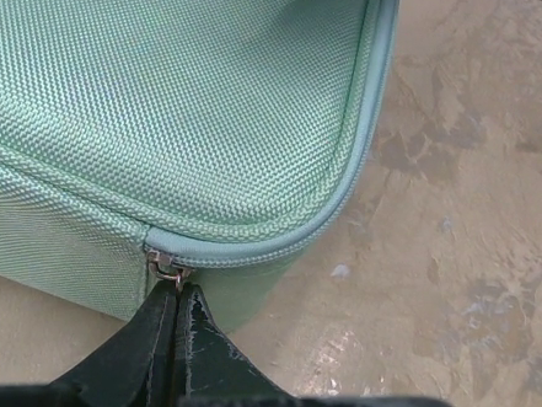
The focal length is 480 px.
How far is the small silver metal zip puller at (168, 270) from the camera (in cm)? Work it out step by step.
True size ≈ 1.4 cm
Opposite edges: (147, 257), (185, 281)
Size in pixels = √((185 − 147)² + (281 − 257)²) = 45 px
Distance from the camera = focal length × true size / size in pixels = 480 × 1.4 / 45 = 14.9 cm
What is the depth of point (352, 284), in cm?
22.7
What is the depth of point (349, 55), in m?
0.17
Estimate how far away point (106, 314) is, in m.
0.20
